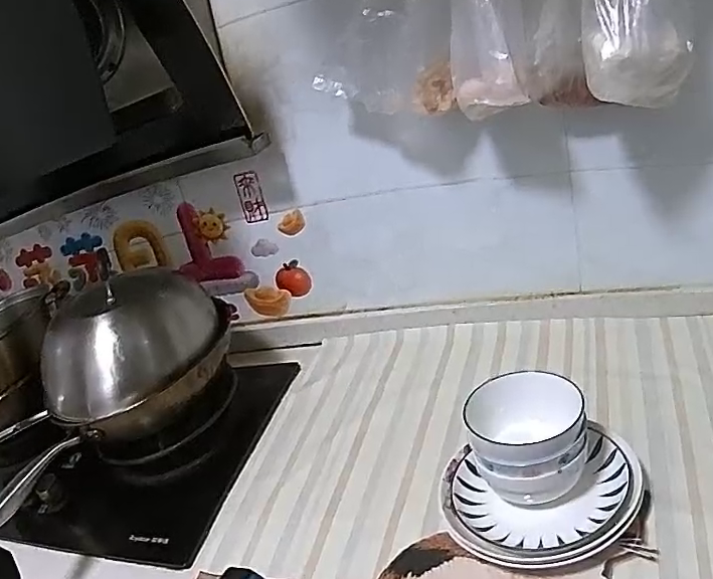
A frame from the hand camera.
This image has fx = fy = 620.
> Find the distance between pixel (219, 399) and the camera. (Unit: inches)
34.0 in
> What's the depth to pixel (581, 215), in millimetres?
833 mm
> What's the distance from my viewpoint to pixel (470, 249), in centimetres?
91.2 cm
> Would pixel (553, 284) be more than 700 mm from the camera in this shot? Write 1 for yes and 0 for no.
1
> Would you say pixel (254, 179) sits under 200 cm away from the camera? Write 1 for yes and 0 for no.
1
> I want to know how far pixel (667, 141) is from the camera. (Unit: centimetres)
74.2 cm
